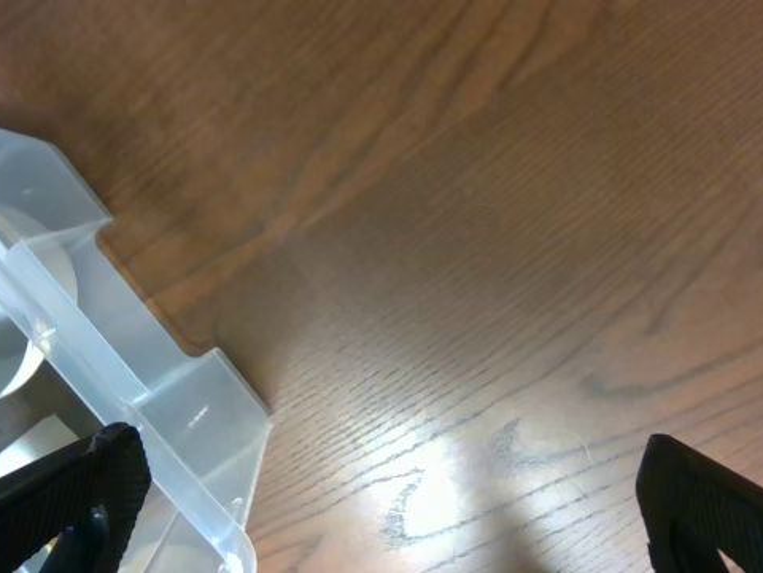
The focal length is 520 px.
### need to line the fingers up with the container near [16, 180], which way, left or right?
Left.

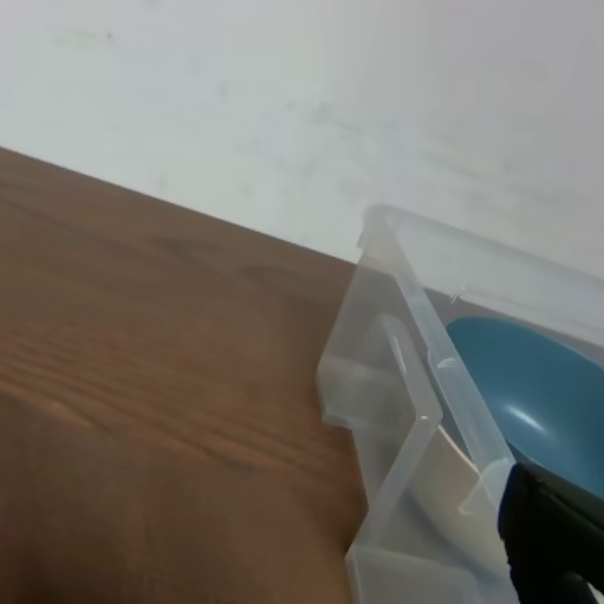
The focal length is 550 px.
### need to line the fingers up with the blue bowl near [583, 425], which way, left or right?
Right.

